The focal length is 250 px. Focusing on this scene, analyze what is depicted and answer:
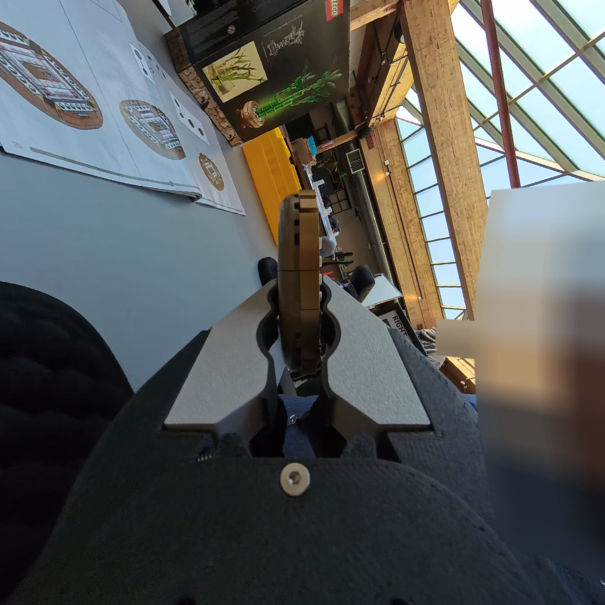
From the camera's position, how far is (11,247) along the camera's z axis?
114 millimetres

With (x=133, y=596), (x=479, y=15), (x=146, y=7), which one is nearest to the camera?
(x=133, y=596)

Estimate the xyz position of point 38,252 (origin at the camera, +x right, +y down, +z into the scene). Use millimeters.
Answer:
(-129, -24, 124)

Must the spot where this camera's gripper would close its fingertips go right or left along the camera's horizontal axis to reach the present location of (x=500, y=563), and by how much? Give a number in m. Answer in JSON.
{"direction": "right", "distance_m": 0.032}

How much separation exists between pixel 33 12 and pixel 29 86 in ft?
0.220

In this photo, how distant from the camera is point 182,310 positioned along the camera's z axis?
0.714ft

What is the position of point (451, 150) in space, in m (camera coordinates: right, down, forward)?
(2.358, -2.403, 4.011)

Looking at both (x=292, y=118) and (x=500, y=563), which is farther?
(x=292, y=118)

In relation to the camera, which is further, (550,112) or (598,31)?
(550,112)

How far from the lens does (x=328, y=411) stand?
7.3 centimetres

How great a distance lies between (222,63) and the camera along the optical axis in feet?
1.228

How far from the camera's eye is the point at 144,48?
0.285m

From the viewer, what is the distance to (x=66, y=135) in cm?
15.8

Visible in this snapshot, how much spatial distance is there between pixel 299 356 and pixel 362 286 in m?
0.366

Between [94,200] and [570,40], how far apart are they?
6443mm

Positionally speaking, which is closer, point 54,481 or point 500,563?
point 500,563

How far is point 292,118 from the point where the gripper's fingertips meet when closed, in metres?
0.525

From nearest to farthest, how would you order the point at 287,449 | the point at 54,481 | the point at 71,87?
the point at 54,481, the point at 71,87, the point at 287,449

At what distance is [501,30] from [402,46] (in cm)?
157.3

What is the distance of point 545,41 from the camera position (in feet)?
13.032

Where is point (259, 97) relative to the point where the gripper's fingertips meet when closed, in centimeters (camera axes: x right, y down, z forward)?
(-7.5, -34.8, 29.7)

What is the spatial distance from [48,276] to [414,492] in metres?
0.172

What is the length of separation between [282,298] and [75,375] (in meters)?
0.092

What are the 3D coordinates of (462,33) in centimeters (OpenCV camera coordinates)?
(300.5, -506.0, 477.0)

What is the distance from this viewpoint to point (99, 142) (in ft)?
0.596

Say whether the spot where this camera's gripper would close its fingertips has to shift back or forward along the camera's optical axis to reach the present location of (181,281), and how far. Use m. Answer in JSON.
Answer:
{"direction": "forward", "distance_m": 0.074}

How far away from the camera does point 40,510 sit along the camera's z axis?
0.083m
